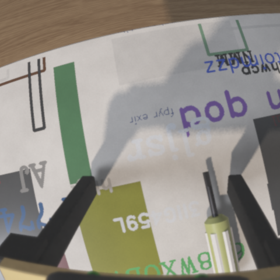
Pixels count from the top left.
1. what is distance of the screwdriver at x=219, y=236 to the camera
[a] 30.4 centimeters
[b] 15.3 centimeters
[b]
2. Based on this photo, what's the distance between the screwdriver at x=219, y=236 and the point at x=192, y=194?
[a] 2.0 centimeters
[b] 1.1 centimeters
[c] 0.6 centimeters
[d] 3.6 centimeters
[d]
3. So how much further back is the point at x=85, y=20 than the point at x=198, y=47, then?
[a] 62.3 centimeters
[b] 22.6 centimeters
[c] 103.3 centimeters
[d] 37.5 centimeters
[c]
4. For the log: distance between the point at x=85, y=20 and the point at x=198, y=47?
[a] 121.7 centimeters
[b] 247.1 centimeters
[a]
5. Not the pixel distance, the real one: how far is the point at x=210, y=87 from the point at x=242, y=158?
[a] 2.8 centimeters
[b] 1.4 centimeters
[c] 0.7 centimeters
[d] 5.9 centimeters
[d]
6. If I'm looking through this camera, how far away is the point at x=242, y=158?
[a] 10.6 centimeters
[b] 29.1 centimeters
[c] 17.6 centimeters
[c]
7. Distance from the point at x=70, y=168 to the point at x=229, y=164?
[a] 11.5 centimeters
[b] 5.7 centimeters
[a]
